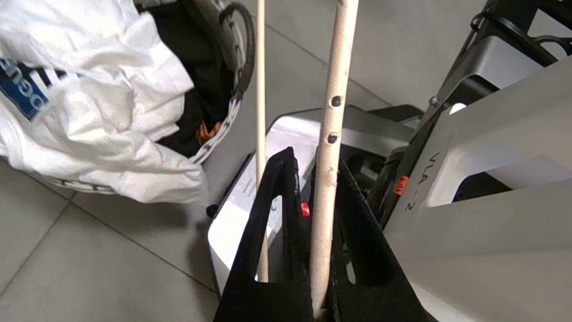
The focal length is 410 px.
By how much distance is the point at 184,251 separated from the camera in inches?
35.32

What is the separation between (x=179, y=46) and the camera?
0.62 meters

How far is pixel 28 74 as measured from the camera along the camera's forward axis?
0.45 meters

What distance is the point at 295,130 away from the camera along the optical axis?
736 millimetres

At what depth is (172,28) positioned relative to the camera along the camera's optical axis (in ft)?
2.08

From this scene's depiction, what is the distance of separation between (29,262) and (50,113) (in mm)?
519

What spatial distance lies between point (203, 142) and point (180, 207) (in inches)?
11.85

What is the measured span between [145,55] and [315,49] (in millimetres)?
585

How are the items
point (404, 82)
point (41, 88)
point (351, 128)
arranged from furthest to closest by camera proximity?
point (404, 82), point (351, 128), point (41, 88)

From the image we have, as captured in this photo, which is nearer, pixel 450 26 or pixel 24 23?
pixel 24 23

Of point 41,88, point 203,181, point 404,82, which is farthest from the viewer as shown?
point 404,82

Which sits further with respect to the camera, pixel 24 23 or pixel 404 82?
pixel 404 82

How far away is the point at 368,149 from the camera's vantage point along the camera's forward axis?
75.4 centimetres

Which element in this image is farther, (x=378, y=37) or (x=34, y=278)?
(x=378, y=37)

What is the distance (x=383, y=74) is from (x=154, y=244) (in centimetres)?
73.1

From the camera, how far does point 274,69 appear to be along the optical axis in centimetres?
104.3

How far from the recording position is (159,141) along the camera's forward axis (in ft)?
2.03

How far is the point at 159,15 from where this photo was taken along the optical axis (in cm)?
64.5

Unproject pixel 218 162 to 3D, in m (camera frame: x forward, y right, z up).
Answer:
(0.940, -0.159, -0.004)

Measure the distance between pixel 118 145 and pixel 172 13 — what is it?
26.8cm

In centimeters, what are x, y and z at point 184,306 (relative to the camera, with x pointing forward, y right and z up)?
(87.4, -22.4, -31.9)

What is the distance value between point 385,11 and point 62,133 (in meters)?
0.96

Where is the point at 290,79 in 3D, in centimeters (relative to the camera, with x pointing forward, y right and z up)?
(104.8, 0.7, 20.5)
